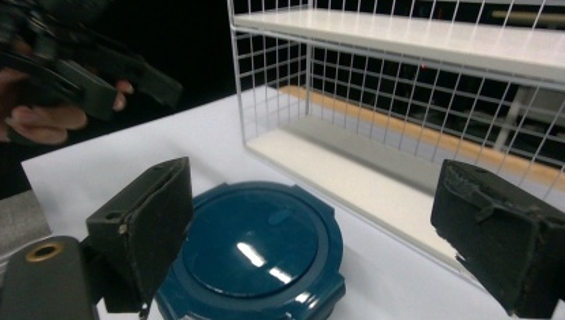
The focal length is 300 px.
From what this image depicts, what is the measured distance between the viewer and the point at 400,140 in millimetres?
469

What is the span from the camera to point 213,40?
0.896m

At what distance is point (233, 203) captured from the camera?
27.0 centimetres

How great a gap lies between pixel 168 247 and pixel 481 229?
78 mm

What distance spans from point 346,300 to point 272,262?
0.313 ft

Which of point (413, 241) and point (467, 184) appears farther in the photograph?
point (413, 241)

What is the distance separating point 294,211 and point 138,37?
73.0 centimetres

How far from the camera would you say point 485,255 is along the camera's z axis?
7.0cm

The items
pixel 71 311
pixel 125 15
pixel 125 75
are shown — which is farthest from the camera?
pixel 125 15

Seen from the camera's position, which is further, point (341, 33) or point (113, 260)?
point (341, 33)

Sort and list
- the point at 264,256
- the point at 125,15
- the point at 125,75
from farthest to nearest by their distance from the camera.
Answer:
the point at 125,15 → the point at 125,75 → the point at 264,256

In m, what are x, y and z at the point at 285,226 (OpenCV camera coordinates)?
(0.002, 0.055, 0.246)

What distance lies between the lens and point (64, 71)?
0.604 ft

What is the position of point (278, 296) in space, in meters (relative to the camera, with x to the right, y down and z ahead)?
(-0.003, 0.090, 0.194)

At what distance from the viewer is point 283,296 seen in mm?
194

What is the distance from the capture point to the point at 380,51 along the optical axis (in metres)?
0.258

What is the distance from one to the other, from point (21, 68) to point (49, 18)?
2.91 inches

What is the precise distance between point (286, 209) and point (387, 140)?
279 mm

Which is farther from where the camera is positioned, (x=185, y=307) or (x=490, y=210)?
(x=185, y=307)

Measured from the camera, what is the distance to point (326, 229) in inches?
9.71

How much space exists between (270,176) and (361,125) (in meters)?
0.207

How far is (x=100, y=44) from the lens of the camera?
0.845ft

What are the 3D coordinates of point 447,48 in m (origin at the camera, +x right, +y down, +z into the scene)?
(0.125, -0.085, 0.223)
